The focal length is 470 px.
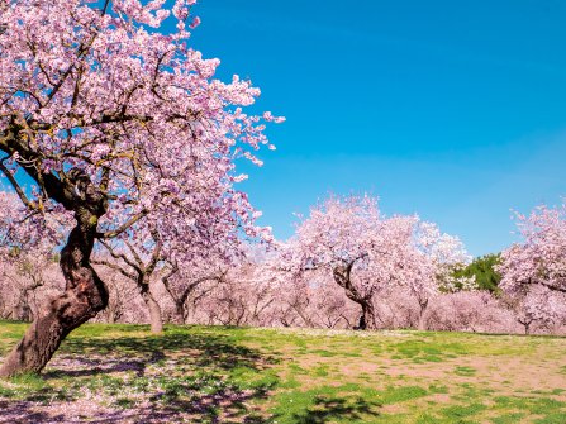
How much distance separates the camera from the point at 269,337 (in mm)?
31305

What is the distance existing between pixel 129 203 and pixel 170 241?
84.5 inches

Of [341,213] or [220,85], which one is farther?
[341,213]

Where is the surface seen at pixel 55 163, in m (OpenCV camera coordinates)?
(-6.47, -1.37, 13.33)

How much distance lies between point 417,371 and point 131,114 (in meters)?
15.6

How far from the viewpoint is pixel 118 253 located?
30414 mm

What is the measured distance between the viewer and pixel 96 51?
1247cm

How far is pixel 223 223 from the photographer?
16075 millimetres

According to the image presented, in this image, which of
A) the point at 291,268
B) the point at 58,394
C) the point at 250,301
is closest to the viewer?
the point at 58,394

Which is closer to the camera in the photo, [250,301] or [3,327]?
[3,327]

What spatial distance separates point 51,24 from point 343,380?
15.2 m

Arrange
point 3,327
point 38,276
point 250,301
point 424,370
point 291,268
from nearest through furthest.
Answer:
point 424,370
point 3,327
point 291,268
point 38,276
point 250,301

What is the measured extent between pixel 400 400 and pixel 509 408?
3.25 m

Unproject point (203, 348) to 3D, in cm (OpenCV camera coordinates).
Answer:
(-410, 701, 2413)

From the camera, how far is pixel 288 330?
3685 cm

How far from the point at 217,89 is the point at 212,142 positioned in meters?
1.91

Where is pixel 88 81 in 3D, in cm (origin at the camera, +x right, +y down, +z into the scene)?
(-561, -375, 1351)

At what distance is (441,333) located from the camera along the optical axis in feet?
129

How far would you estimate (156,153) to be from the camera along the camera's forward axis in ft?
49.1

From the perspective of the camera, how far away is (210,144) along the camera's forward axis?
49.2 feet

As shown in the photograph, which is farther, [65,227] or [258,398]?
[65,227]

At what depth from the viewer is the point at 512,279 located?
39.1m

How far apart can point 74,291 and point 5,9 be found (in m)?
8.78
